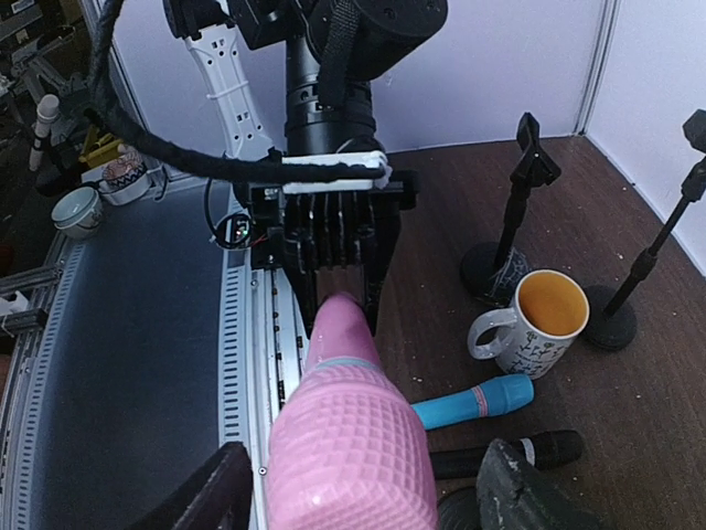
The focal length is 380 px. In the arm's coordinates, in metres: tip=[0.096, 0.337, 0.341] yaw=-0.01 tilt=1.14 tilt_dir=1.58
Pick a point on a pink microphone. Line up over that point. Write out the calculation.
Pink microphone: pixel (349, 468)
Spot straight below the gripper: (364, 462)
Offset right in the image ≈ -0.002 m
Offset up in the image ≈ -0.007 m
Image right, in the arm's axes = (cos(yaw), sin(yaw)) = (cos(-0.01), sin(-0.01)) = (1.000, -0.010)
Image up, in the arm's axes = (-sin(yaw), cos(yaw)) = (0.010, 1.000)
Move = offset right * image right + offset up * image up = -0.002 * (1.000, -0.010) + (-0.007) * (0.010, 1.000) = (-0.002, -0.007) m
Goal = tip + move = (0.096, 0.337) + (-0.002, -0.007) = (0.094, 0.330) m
Distance to move = sqrt((-0.002)^2 + (-0.007)^2) = 0.007 m
Lined up already (within 0.02 m)? 0.007 < 0.02, so yes
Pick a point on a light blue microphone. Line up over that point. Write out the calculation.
Light blue microphone: pixel (503, 394)
Spot straight below the gripper: (364, 462)
Offset right in the image ≈ 0.142 m
Offset up in the image ≈ 0.118 m
Image right, in the arm's axes = (cos(yaw), sin(yaw)) = (cos(-0.01), sin(-0.01)) = (1.000, -0.010)
Image up, in the arm's axes = (-sin(yaw), cos(yaw)) = (0.010, 1.000)
Move = offset right * image right + offset up * image up = 0.142 * (1.000, -0.010) + 0.118 * (0.010, 1.000) = (0.143, 0.117) m
Goal = tip + move = (0.096, 0.337) + (0.143, 0.117) = (0.239, 0.454) m
Distance to move = sqrt(0.143^2 + 0.117^2) = 0.185 m
Lined up already (within 0.02 m)? 0.185 >= 0.02, so no
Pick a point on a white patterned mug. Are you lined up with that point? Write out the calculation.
White patterned mug: pixel (545, 317)
Spot straight below the gripper: (364, 462)
Offset right in the image ≈ 0.219 m
Offset up in the image ≈ 0.212 m
Image right, in the arm's axes = (cos(yaw), sin(yaw)) = (cos(-0.01), sin(-0.01)) = (1.000, -0.010)
Image up, in the arm's axes = (-sin(yaw), cos(yaw)) = (0.010, 1.000)
Move = offset right * image right + offset up * image up = 0.219 * (1.000, -0.010) + 0.212 * (0.010, 1.000) = (0.221, 0.210) m
Goal = tip + move = (0.096, 0.337) + (0.221, 0.210) = (0.317, 0.547) m
Distance to move = sqrt(0.221^2 + 0.210^2) = 0.305 m
Lined up (within 0.02 m)? 0.305 >= 0.02, so no
